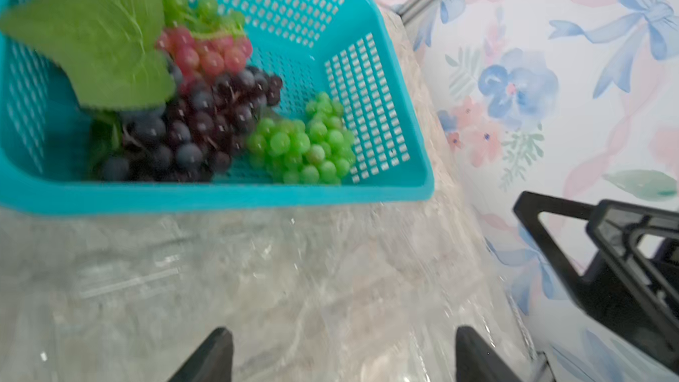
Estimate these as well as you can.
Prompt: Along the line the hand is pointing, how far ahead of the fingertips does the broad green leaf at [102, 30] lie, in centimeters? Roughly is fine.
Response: 12 cm

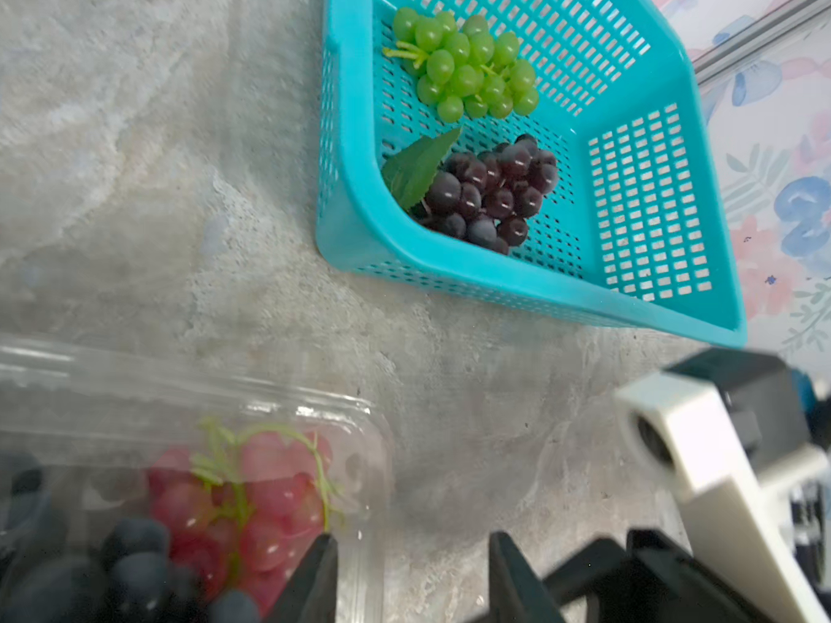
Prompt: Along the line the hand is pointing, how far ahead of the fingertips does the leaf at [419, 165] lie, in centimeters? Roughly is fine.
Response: 16 cm

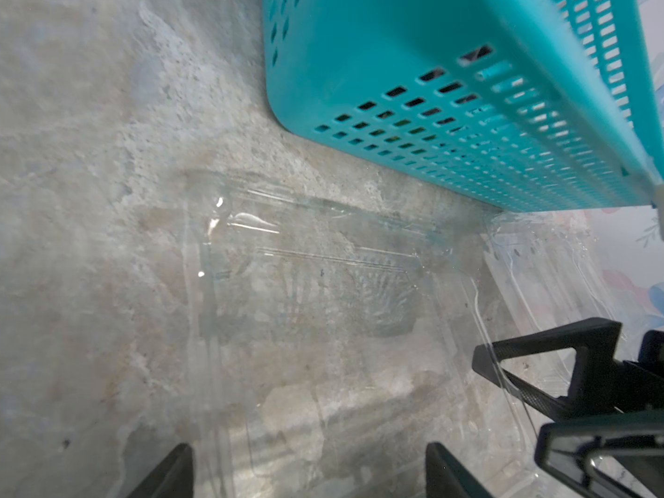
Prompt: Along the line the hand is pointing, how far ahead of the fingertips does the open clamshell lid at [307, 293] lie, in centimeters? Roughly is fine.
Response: 7 cm

